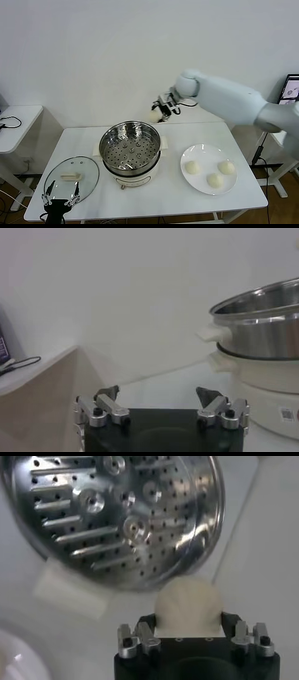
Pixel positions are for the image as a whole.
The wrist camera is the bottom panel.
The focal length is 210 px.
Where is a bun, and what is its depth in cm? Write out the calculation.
Pixel: (188, 606)
Edges: (155, 606), (223, 606)
Apparent size = 223 − 155 = 68 px
Real size ≈ 7.6 cm
Distance = focal length × real size / apparent size = 210 × 7.6 / 68 = 23.5 cm
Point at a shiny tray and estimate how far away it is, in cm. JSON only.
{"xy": [111, 510], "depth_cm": 32.2}
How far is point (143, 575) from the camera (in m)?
0.34
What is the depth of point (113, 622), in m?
0.45
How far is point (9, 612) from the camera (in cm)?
36.1
